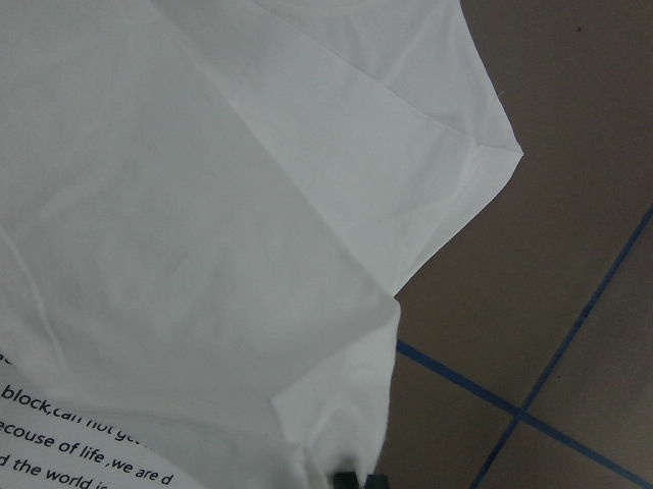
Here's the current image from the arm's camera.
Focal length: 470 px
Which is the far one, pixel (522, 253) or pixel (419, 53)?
Pixel (522, 253).
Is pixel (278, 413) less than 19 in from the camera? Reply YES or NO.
YES.
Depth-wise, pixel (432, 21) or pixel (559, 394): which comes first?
Pixel (432, 21).
